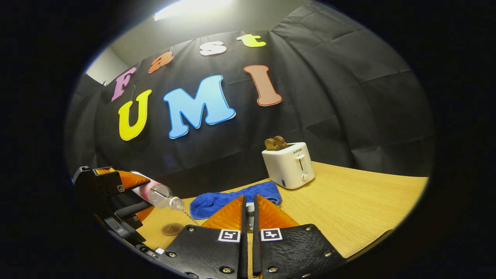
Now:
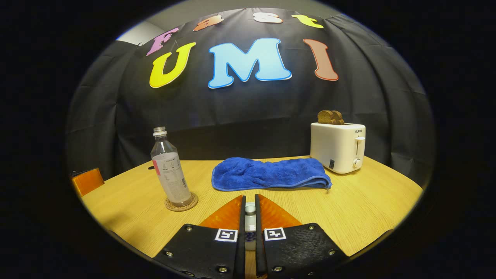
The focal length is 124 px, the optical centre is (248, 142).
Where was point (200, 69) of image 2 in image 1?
[159, 118]
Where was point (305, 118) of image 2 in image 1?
[257, 147]
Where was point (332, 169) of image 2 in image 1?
[285, 186]
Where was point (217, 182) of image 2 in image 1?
[195, 214]
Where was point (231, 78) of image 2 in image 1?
[186, 127]
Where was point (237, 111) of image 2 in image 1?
[198, 154]
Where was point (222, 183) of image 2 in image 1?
[198, 214]
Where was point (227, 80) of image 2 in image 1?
[183, 129]
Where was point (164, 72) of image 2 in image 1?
[130, 123]
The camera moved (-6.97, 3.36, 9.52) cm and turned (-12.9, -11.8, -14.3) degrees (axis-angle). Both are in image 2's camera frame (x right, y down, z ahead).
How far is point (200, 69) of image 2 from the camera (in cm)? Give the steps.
Same point in image 1: (159, 118)
Lens distortion: too large to triangulate
Depth ≈ 45.5 cm
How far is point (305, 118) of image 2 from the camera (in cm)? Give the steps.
Same point in image 1: (257, 147)
Lens distortion: too large to triangulate
Depth ≈ 47.0 cm
